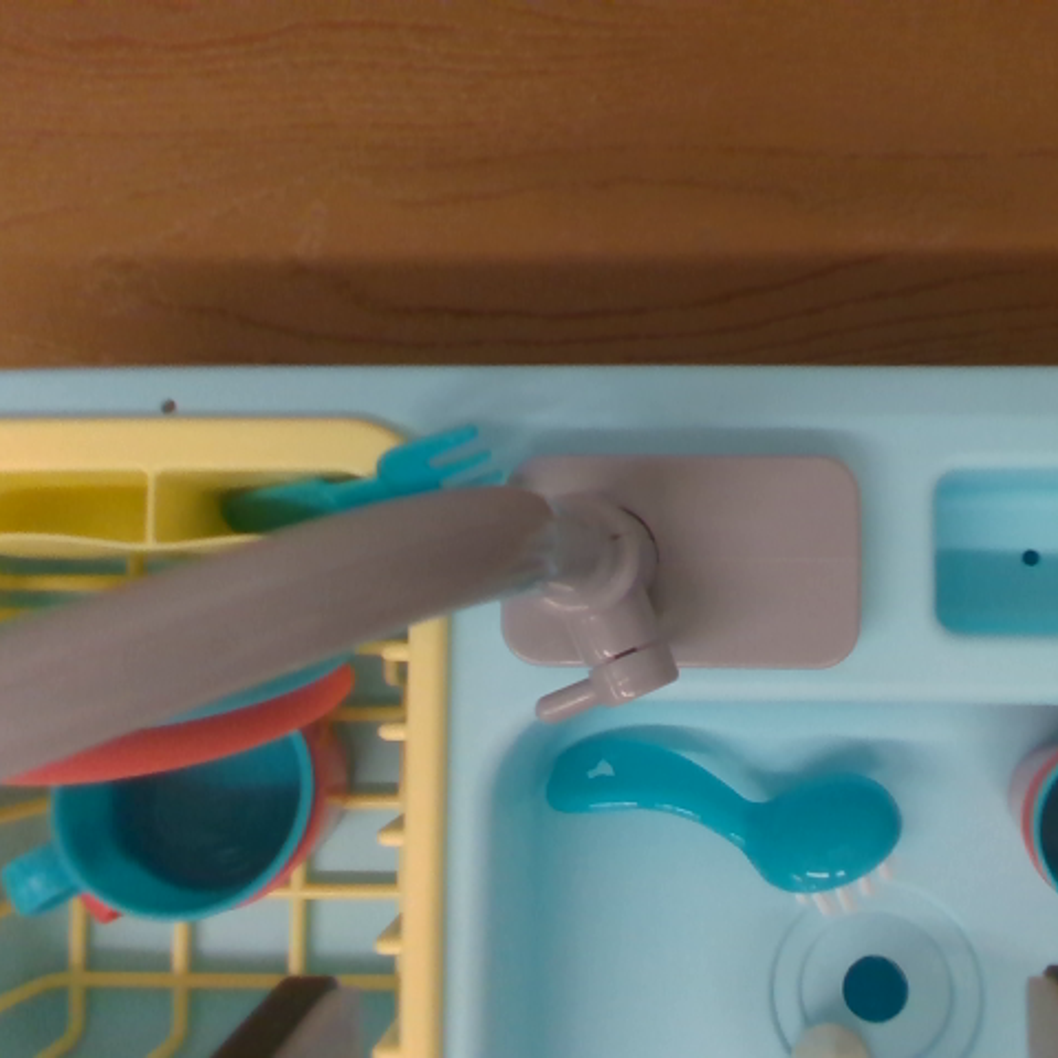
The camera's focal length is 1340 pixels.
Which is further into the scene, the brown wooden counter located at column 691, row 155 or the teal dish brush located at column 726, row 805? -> the brown wooden counter
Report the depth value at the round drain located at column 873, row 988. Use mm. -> about 379 mm
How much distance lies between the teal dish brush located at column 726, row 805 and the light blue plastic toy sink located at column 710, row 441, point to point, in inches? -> about 4.1 in
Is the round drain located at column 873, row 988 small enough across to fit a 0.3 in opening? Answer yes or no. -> no
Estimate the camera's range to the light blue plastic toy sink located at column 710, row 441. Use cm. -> about 32.9 cm
